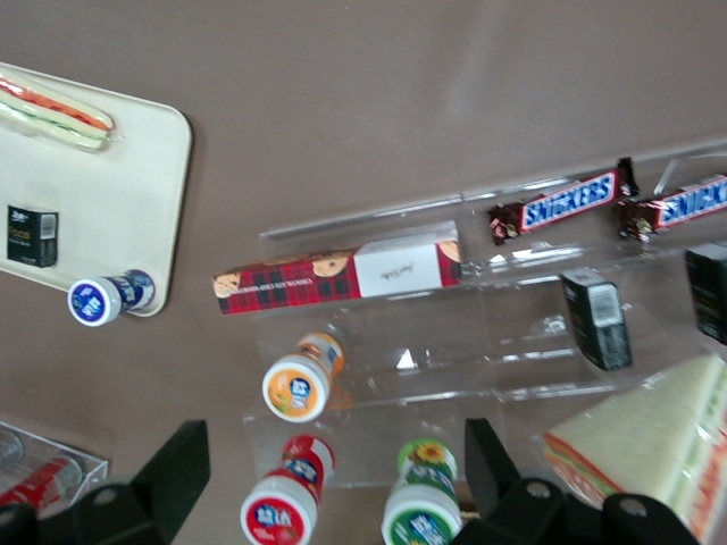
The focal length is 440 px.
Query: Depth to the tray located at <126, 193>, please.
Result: approx. 21.5 inches
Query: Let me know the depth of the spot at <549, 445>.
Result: approx. 13.5 inches
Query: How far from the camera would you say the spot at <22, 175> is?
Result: approx. 22.4 inches
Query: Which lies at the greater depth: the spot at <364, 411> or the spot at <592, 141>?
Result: the spot at <592, 141>
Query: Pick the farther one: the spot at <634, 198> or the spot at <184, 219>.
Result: the spot at <184, 219>
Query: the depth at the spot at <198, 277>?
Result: approx. 21.7 inches
